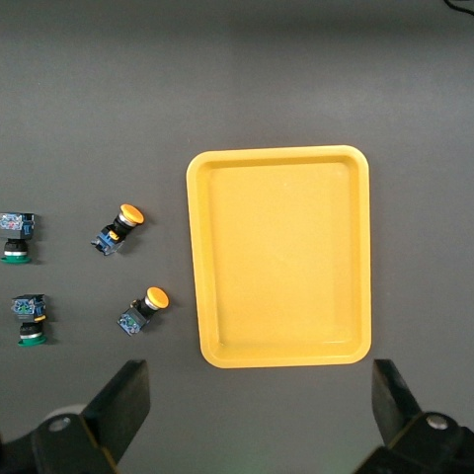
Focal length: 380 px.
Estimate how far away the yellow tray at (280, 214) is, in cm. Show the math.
Real size ≈ 33.1 cm
Opposite edges: (276, 148), (286, 365)
Size in the image = √((286 - 276)² + (365 - 148)²) = 217 px
Depth = focal length × real size / size in the image = 380 × 33.1 / 217 = 58.0 cm
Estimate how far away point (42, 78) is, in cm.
57.2
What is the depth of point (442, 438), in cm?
9.7
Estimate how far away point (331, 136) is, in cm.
57.5
